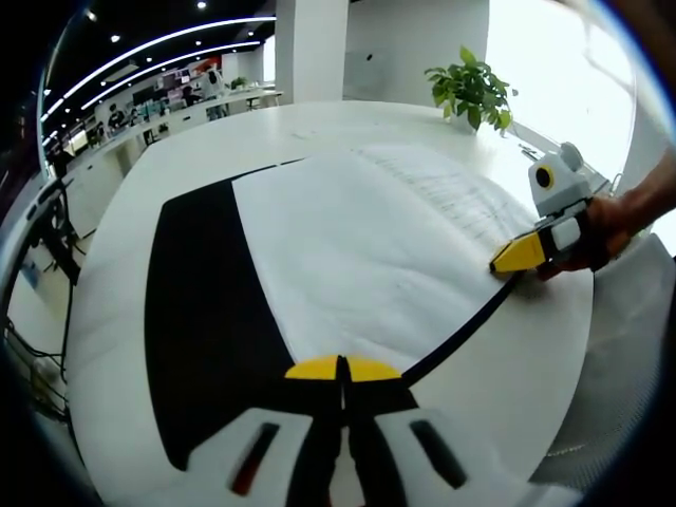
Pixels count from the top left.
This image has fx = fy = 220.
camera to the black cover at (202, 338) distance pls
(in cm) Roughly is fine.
12
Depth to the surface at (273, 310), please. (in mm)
143
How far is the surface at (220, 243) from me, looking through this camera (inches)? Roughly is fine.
7
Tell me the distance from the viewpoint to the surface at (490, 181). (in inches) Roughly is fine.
13
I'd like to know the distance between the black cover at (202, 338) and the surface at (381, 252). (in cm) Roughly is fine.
15
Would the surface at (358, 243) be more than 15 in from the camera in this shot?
No
